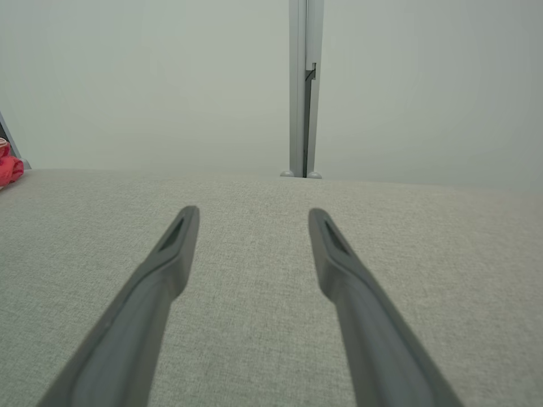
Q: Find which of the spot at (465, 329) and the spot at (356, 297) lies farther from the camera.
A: The spot at (465, 329).
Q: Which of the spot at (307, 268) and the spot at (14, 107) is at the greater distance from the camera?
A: The spot at (14, 107).
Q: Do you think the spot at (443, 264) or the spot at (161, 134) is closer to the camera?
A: The spot at (443, 264).
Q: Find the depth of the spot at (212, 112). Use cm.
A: 69.8 centimeters.
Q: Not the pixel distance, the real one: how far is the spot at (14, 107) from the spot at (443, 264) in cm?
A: 120.9 centimeters.
